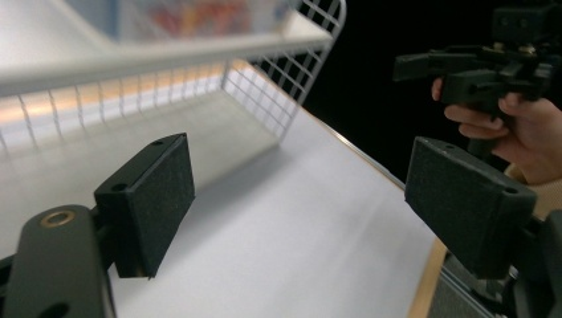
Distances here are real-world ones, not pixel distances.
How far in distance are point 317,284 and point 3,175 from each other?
1.155 feet

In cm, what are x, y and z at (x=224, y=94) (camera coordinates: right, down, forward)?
(-10.2, -11.7, 51.9)

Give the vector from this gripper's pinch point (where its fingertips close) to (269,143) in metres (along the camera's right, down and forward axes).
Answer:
(-0.023, -0.021, 0.364)

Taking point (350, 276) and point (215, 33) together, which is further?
point (350, 276)

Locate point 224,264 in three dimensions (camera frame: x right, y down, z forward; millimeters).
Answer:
(-63, 117, 320)

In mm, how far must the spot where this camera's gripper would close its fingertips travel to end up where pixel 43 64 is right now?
137

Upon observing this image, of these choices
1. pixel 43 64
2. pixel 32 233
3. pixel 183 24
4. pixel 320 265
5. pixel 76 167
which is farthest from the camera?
pixel 320 265

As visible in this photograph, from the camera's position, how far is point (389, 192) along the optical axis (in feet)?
1.738

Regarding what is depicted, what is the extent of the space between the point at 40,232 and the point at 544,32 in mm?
366

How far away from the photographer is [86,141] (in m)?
0.345

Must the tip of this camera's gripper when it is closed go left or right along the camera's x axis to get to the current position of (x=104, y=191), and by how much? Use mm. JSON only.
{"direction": "left", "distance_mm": 47}

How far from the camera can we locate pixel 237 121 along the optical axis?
480 millimetres

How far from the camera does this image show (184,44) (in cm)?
21.8

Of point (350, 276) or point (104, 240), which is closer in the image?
point (104, 240)

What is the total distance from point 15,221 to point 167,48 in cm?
21.9

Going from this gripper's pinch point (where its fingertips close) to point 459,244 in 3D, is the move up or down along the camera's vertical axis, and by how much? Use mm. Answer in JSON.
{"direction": "down", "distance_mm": 29}

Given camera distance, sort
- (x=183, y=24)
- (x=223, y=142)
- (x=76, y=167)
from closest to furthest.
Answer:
(x=183, y=24) < (x=76, y=167) < (x=223, y=142)

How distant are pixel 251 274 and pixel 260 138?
0.725ft

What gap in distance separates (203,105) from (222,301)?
304 mm

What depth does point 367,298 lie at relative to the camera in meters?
0.359

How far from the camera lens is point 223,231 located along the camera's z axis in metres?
0.348

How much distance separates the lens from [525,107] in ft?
0.833

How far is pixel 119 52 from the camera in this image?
0.582 ft

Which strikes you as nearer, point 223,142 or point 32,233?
point 32,233

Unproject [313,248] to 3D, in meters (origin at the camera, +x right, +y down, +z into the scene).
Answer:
(0.043, 0.118, 0.380)

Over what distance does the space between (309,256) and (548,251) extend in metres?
0.327

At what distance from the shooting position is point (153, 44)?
0.199 m
